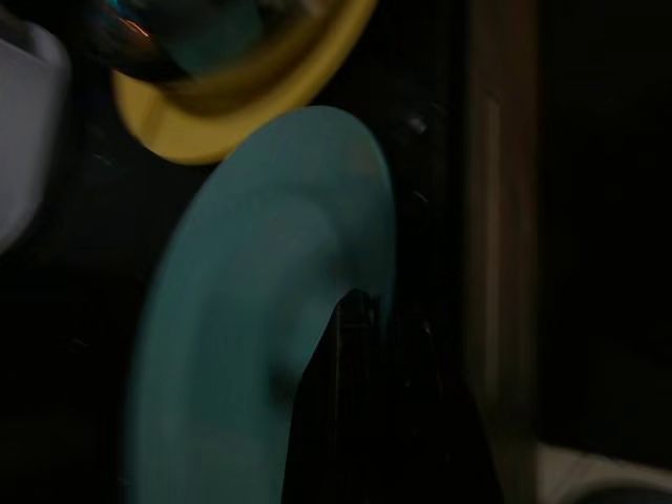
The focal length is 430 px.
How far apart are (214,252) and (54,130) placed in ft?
0.88

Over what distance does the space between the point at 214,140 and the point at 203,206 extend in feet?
0.15

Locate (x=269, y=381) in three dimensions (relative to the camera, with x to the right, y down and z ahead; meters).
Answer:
(-0.028, 0.054, 0.172)

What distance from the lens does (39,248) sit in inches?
13.45

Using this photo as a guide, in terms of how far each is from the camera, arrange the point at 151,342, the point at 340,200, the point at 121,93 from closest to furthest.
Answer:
the point at 340,200 → the point at 151,342 → the point at 121,93

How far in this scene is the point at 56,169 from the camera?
353mm

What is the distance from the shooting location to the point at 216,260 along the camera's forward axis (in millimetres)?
204

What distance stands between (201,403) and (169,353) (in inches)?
1.24

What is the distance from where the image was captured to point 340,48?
0.19 m

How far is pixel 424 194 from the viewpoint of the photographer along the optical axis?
6.52 inches

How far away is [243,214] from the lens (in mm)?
197

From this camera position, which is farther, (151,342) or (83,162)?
(83,162)

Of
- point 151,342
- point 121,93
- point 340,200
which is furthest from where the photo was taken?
point 121,93

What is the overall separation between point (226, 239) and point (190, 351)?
57mm

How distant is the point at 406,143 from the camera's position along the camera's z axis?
0.572 feet

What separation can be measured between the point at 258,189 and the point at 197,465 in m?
0.12

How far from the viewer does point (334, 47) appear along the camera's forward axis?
0.627ft

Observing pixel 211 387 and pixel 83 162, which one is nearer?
pixel 211 387

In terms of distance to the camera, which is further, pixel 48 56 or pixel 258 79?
pixel 48 56

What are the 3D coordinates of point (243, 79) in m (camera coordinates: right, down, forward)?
(-0.049, -0.089, 0.216)

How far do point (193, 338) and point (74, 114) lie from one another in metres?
0.27

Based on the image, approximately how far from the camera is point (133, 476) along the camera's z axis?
20.5 centimetres

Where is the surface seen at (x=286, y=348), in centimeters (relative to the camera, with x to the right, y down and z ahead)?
(-2.1, 4.0, 17.0)
